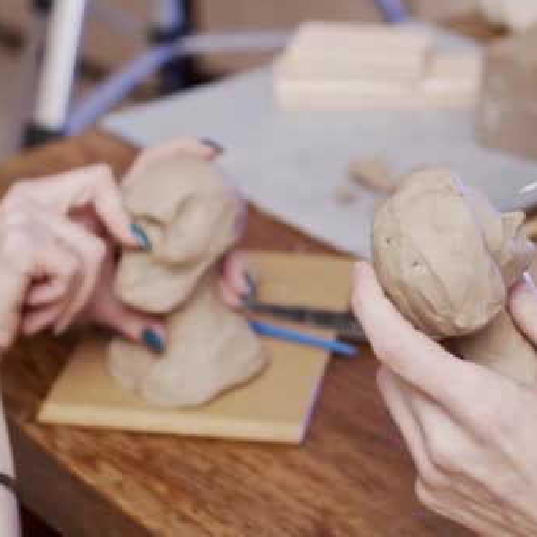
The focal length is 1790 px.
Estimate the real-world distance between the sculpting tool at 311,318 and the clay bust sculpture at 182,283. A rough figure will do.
The distance separating the sculpting tool at 311,318 and the clay bust sculpture at 182,283 is roughly 4 inches.

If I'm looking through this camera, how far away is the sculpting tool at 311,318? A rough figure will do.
The sculpting tool at 311,318 sits 41 inches from the camera.

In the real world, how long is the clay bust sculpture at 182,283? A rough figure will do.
Measured along its longest side, the clay bust sculpture at 182,283 is about 6 inches.

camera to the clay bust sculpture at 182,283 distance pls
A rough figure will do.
The depth of the clay bust sculpture at 182,283 is 39 inches.

